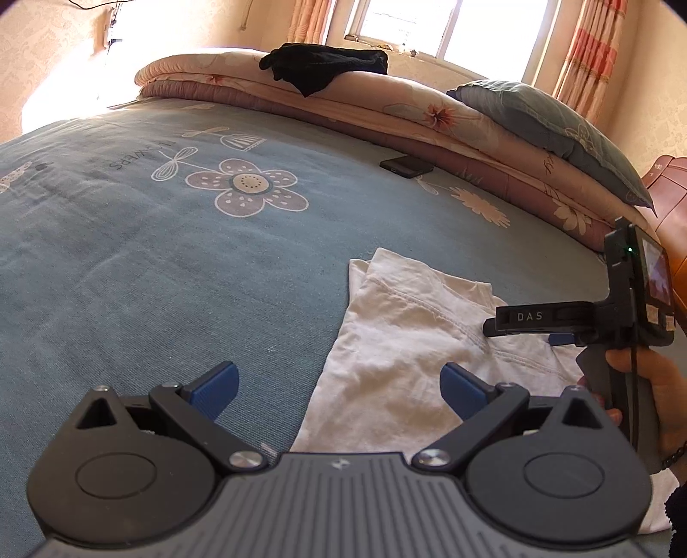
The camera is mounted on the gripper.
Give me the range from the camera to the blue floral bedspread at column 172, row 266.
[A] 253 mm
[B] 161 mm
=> A
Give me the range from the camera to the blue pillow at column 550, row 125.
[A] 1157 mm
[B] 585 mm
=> B
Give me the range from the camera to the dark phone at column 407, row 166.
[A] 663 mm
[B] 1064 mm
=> A
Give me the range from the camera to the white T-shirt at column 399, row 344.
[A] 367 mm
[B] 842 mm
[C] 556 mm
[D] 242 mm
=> D
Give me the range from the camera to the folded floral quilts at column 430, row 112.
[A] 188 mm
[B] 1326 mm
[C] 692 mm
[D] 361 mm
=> C
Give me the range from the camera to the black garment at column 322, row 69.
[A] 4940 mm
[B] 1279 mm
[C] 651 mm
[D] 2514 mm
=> C
